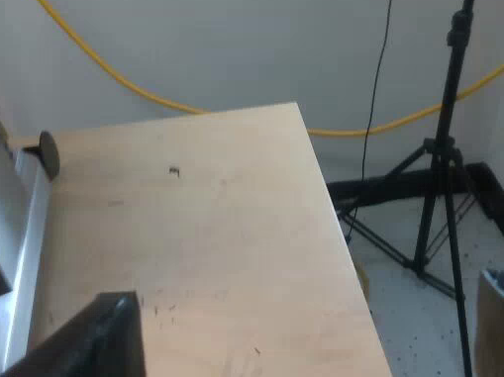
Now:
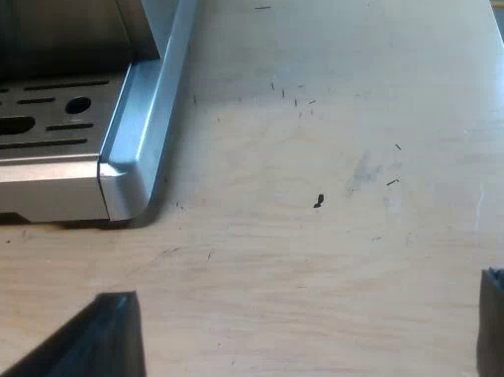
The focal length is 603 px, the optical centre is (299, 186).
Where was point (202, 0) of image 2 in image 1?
[52, 197]
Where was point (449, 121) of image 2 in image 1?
[300, 317]
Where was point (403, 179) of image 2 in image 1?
out of view
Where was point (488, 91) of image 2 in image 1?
[331, 281]
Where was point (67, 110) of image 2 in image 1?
out of view
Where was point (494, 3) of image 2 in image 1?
[333, 132]
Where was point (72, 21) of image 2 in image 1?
out of view
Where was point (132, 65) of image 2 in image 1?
out of view
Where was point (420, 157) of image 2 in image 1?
[278, 361]
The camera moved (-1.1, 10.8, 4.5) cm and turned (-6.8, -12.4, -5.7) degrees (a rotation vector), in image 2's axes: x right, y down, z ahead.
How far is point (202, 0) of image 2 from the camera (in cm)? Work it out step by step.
Match in image 1: (52, 197)
Lens distortion: small
Corrected for the turn = (52, 197) rotated by (6.8, 12.4, 5.7) degrees = (196, 110)
Parallax in y = 110 - 0 = 110 px
Pixels from centre = 110 - 186 = -76 px
Depth = (focal length * move down - pixels from centre * move ahead) / parallax = (603 * 10.8 - (-76) * 4.5) / 110 = (6512.4 - (-342)) / 110 = 6854.4 / 110 = 62.3 cm
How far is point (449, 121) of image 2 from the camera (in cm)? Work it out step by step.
Match in image 1: (300, 317)
Lens distortion: small
Corrected for the turn = (300, 317) rotated by (6.8, 12.4, 5.7) degrees = (422, 251)
Parallax in y = 251 - 121 = 130 px
Pixels from centre = 251 - 186 = 65 px
Depth = (focal length * move down - pixels from centre * move ahead) / parallax = (603 * 10.8 - 65 * 4.5) / 130 = (6512.4 - 292.5) / 130 = 6219.9 / 130 = 47.8 cm
